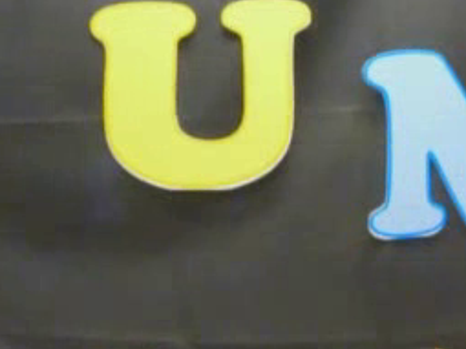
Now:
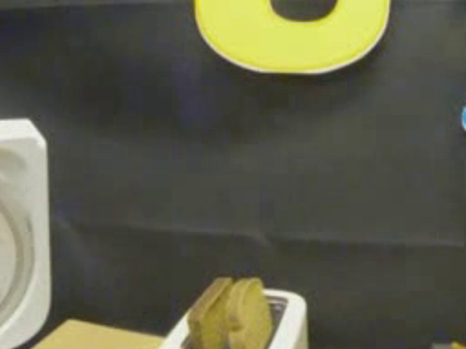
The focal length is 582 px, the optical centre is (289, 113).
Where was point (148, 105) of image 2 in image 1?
[64, 218]
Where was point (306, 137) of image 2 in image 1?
[218, 247]
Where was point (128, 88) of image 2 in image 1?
[43, 202]
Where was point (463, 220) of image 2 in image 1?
[376, 315]
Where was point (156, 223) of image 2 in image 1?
[79, 332]
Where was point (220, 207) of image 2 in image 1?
[140, 315]
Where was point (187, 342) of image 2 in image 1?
out of view
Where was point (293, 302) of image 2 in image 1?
out of view
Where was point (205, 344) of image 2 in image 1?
out of view
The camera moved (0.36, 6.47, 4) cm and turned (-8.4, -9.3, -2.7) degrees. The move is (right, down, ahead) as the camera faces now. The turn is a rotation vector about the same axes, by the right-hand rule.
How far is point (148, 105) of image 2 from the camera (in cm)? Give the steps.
Same point in image 1: (64, 218)
Lens distortion: too large to triangulate
Depth ≈ 97.6 cm
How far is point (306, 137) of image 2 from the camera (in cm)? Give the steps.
Same point in image 1: (218, 247)
Lens distortion: too large to triangulate
Depth ≈ 93.6 cm
